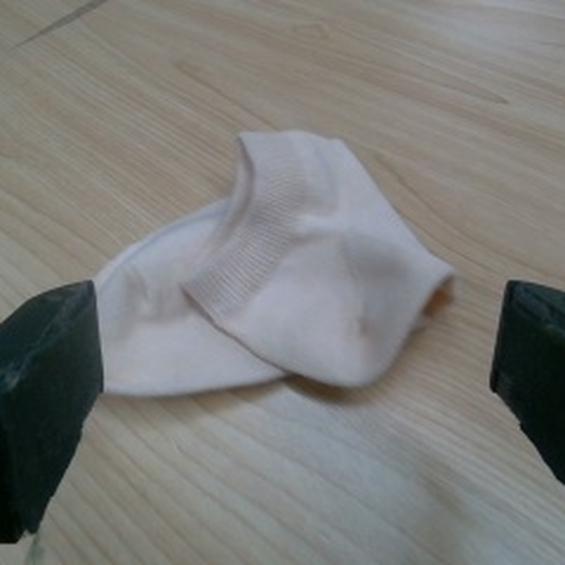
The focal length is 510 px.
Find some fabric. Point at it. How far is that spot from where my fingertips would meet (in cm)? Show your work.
Where the fingertips would meet: pixel (296, 311), depth ≈ 11.2 cm
Fabric: pixel (283, 286), depth ≈ 16.9 cm
Forward = object depth - fingertip depth = 16.9 - 11.2 = 5.7 cm
Right of the fingertips ≈ 0.0 cm
Down from the fingertips ≈ -0.5 cm
Straight-line distance = √(forward² + right² + down²) = √(5.7² + 0.0² + (-0.5)²) = 5.7 cm
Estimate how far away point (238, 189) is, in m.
0.175
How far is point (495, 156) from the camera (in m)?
0.194
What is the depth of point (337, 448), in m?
0.141
